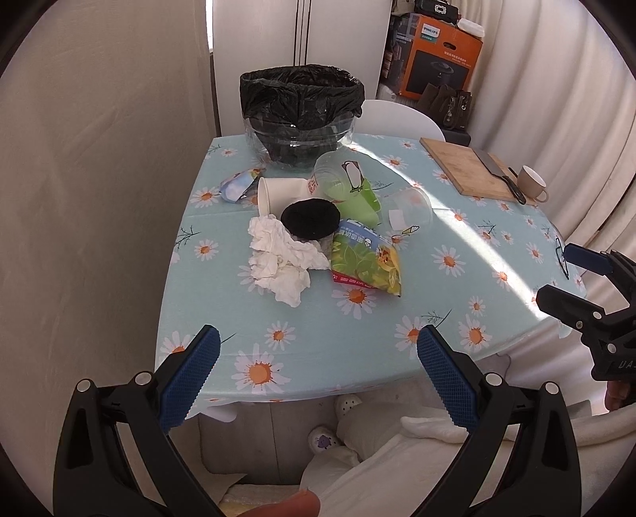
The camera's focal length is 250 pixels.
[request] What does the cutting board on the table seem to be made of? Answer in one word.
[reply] Wood
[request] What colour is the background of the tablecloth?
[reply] The tablecloth has a light blue background.
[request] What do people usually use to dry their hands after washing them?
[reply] A towel
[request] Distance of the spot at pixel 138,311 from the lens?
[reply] 48.8 centimetres.
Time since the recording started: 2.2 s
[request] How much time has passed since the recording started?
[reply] 2.2 seconds
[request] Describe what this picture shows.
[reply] A table with a floral tablecloth holds a pile of rubbish, a lined clear bin and a cutting board with a knife, with black gripper arms in the foreground.
